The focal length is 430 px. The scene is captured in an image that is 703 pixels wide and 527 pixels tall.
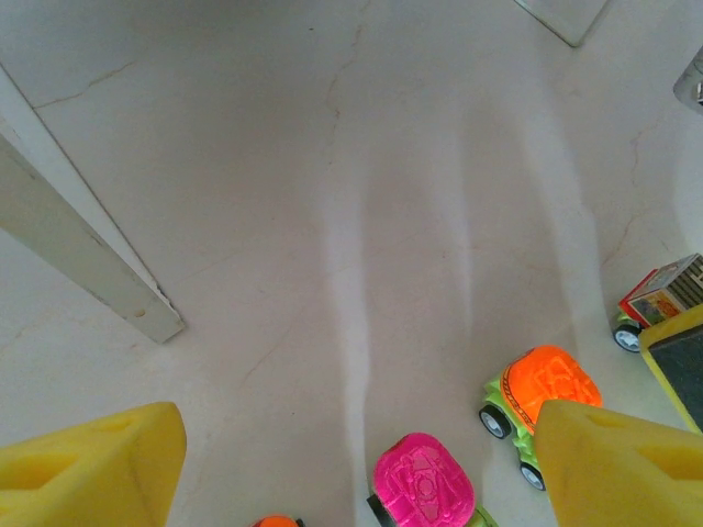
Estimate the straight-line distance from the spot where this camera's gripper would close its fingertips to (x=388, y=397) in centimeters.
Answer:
7.7

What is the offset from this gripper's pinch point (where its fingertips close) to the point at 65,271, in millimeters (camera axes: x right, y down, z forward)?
(-69, -33, 7)

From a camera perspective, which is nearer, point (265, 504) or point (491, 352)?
point (265, 504)

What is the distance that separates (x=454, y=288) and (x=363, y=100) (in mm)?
111

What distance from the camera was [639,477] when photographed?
0.202 feet

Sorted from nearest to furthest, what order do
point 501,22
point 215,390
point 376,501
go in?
point 376,501
point 215,390
point 501,22

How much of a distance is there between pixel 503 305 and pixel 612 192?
0.303ft

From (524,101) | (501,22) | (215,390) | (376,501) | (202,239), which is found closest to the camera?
(376,501)

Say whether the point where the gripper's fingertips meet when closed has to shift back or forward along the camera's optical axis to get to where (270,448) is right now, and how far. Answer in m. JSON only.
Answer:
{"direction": "forward", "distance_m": 0.063}

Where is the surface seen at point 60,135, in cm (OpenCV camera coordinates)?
(-13.6, -5.9, 19.9)

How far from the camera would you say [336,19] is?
0.249 m

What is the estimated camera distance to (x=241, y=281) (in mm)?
180

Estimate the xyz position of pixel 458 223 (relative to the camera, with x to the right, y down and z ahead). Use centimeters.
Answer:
(5.0, -1.9, 20.3)

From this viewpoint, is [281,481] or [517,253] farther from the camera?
[517,253]

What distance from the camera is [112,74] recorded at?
217mm

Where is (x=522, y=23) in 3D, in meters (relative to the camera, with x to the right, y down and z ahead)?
(0.106, -0.149, 0.266)

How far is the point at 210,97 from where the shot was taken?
21.7 cm

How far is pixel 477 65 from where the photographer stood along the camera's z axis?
9.70 inches

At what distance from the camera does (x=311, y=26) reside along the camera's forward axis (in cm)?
24.5

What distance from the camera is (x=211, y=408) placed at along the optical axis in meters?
0.159

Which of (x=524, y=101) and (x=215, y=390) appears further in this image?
(x=524, y=101)

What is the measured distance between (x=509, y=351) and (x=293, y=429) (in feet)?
0.305

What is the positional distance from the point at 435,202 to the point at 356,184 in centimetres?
3.9

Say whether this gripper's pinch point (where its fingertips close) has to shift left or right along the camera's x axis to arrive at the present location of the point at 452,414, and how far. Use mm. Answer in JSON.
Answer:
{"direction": "right", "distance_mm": 37}

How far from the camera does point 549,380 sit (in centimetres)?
14.0

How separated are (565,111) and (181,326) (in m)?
0.227

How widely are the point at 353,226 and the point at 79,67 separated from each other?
162mm
